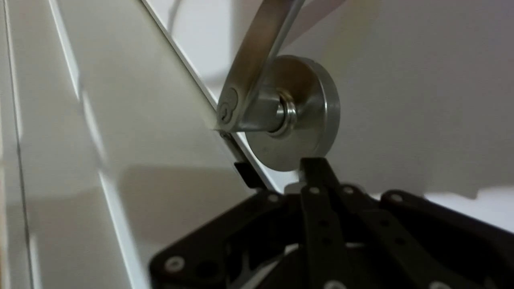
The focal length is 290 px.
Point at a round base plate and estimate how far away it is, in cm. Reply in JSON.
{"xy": [300, 116], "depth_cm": 21.1}
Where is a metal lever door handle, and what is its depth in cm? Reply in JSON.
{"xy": [257, 68], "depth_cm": 17.2}
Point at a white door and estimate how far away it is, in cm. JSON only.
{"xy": [401, 120], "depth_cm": 17.6}
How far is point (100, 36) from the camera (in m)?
0.311
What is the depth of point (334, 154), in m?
0.212
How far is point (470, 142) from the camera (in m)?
0.153
